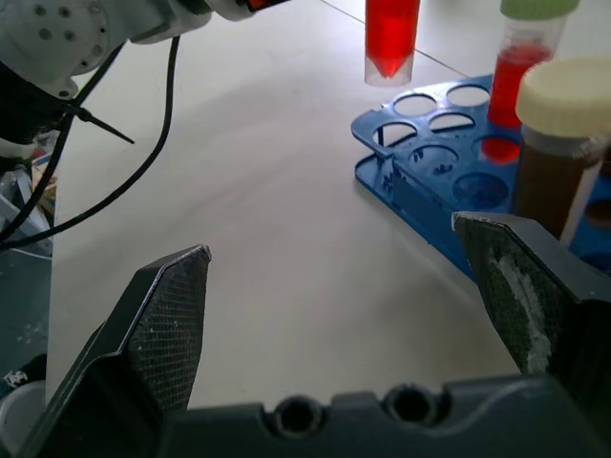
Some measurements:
depth from camera for point 231,224
Answer in a sentence. From the viewpoint of this photo, point 231,224 is 26.7 cm away.
For point 412,321 and point 72,100, whose distance to the camera is larger? Answer in a sentence. Seen from the camera, of point 412,321 and point 72,100 the further one is point 72,100.
Is point 269,301 nearer to the point the photo was taken from than point 95,261? Answer yes or no. yes
Order point 288,173 and point 460,72 by distance to the camera: which is closest? Answer in a sentence. Depth-wise, of point 288,173 and point 460,72, the nearer is point 288,173.
How far from point 460,72 is point 72,100? Answer in a sentence. The distance from point 72,100 to point 460,72 is 34.4 cm.
